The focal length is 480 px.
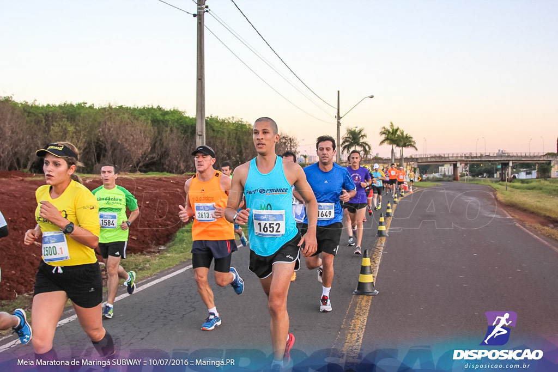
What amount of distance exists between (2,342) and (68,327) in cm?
68

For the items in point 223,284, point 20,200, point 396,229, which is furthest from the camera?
point 396,229

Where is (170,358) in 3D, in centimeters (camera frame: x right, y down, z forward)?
(-105, 168, 463)

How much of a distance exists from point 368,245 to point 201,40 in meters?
7.11

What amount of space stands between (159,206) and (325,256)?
12992 millimetres

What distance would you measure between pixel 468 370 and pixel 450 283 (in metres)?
3.51

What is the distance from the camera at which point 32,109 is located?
4359cm

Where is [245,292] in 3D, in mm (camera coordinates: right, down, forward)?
(-508, 1611, 7211)

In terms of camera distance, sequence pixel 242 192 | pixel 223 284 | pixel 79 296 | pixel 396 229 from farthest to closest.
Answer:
1. pixel 396 229
2. pixel 223 284
3. pixel 242 192
4. pixel 79 296

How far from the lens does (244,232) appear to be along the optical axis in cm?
1466

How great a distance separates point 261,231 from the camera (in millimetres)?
4484

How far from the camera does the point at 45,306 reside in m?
3.81

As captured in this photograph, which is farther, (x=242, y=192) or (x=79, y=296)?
(x=242, y=192)

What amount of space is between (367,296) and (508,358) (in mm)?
2452

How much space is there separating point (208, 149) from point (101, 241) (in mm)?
1941

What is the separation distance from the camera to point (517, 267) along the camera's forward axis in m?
8.85

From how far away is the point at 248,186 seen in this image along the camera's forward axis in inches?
179

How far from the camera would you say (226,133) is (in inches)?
2031

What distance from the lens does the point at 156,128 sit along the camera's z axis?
4738cm

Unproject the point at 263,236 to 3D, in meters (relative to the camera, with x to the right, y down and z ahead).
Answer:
(-0.15, 0.47, 4.50)

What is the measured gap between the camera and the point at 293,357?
4.57m

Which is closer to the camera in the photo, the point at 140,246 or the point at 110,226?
the point at 110,226
